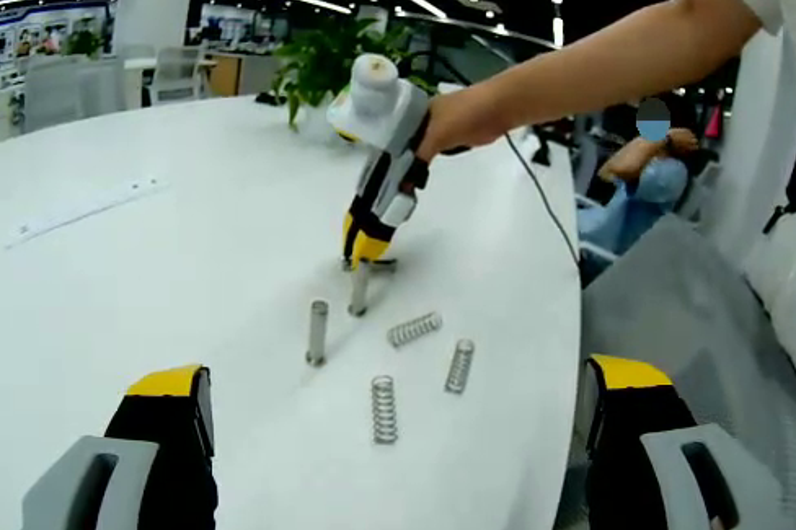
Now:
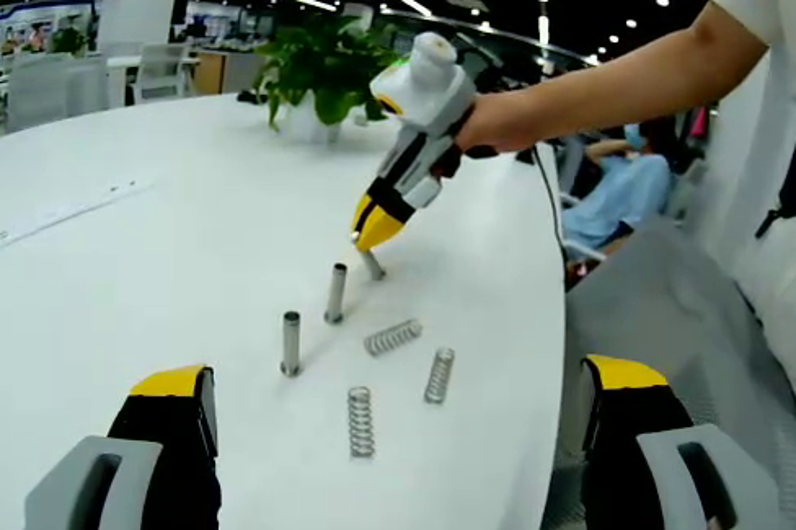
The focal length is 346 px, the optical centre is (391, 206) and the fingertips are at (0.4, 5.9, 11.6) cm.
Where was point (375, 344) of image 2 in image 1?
[398, 336]
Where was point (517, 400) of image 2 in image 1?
[533, 392]
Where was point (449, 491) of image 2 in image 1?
[468, 479]
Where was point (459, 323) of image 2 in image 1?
[477, 317]
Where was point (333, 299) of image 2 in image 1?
[357, 292]
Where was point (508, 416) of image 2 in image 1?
[525, 407]
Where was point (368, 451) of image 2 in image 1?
[391, 438]
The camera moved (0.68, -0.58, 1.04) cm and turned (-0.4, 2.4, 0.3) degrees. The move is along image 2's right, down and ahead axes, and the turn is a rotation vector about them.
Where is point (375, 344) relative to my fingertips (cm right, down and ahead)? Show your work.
In image 1: (398, 336)
Lens distortion: too large to triangulate
Estimated depth ≈ 27.3 cm
Right of the camera ≈ -1.3 cm
Down from the camera ≈ 11.6 cm
From the fingertips = (right, down, depth) − fingertips = (-1.3, 11.6, 27.3) − (0.4, 5.9, 11.6) = (-1.7, 5.7, 15.7) cm
Between the fingers? no
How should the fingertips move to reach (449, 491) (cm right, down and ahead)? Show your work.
In image 1: (468, 479)
Lens distortion: too large to triangulate
Estimated depth ≈ 16.5 cm
Right of the camera ≈ 3.7 cm
Down from the camera ≈ 18.5 cm
From the fingertips = (right, down, depth) − fingertips = (3.7, 18.5, 16.5) − (0.4, 5.9, 11.6) = (3.3, 12.6, 4.9) cm
Between the fingers? no
